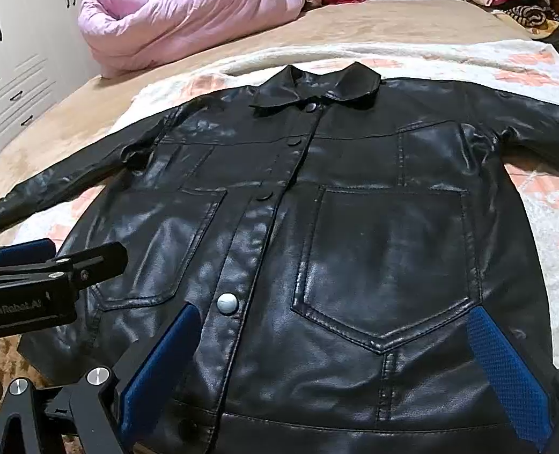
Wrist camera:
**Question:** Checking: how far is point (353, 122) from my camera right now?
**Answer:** About 390 mm.

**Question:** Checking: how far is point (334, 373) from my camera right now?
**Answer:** About 180 mm.

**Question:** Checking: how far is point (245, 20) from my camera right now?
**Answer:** About 1031 mm.

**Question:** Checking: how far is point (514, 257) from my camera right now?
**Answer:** About 182 mm.

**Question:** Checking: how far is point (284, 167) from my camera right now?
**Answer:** About 339 mm.

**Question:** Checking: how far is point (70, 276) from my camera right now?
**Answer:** About 121 mm.

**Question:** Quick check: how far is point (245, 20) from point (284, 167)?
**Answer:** About 984 mm.

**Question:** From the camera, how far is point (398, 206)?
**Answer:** About 256 mm.

